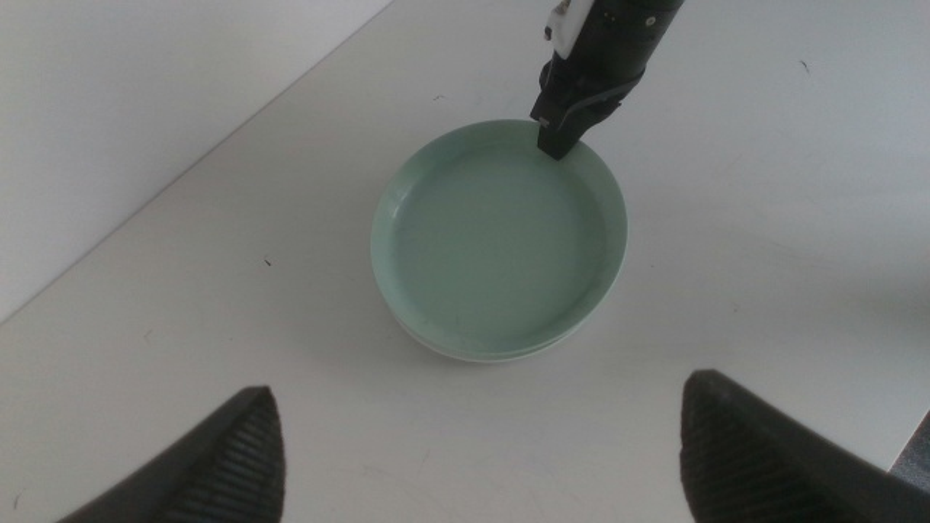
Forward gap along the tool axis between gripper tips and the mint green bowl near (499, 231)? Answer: about 16.4 in
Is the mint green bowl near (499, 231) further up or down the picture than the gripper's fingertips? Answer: up
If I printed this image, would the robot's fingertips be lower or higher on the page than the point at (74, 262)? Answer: lower
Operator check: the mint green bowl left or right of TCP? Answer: right
